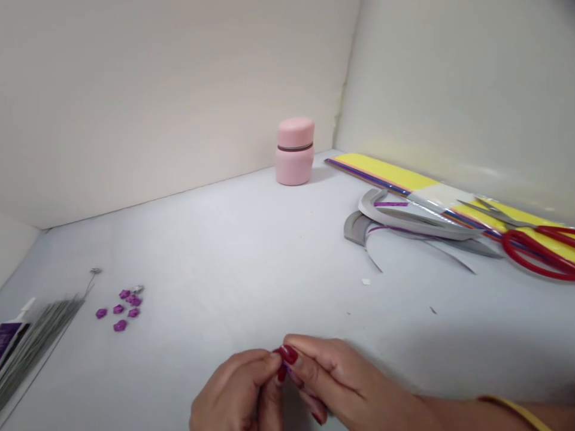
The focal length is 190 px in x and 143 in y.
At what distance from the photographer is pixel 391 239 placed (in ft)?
1.12

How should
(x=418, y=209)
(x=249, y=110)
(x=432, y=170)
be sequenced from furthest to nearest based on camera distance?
(x=249, y=110) → (x=432, y=170) → (x=418, y=209)

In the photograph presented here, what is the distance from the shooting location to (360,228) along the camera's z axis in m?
0.35

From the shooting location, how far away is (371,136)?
0.49 meters

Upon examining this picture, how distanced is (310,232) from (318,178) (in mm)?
205

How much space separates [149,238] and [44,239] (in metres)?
0.26

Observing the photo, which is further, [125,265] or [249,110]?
[249,110]

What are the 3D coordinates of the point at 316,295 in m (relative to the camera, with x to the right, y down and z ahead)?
(0.034, 0.138, 0.261)

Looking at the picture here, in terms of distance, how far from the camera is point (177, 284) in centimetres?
24.7

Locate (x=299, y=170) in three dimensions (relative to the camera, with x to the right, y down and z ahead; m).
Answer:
(0.022, -0.130, 0.425)

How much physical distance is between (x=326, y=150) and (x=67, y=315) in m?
0.75

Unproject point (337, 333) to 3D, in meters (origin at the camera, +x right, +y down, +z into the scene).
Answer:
(0.051, 0.177, 0.232)

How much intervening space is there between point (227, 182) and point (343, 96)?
386mm

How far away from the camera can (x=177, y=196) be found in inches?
16.31

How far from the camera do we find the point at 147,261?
26.8 cm

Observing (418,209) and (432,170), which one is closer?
(418,209)

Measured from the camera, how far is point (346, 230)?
0.34m

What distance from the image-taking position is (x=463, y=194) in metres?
0.42

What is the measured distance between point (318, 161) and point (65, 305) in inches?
25.40

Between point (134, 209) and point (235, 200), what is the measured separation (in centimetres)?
25.0

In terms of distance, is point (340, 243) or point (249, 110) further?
point (249, 110)

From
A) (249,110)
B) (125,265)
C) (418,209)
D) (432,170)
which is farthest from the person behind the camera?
(249,110)

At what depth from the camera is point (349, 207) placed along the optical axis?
40.5 centimetres
